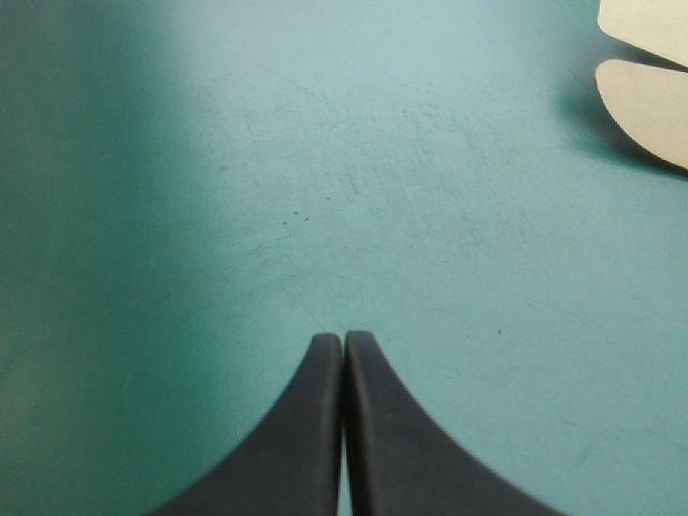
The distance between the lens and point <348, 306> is 352 millimetres.
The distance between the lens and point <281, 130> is 480 millimetres.
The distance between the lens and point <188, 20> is 610 millimetres.
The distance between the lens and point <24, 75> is 516 millimetres.
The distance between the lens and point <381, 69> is 563 millimetres.
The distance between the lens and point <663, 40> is 492 millimetres.
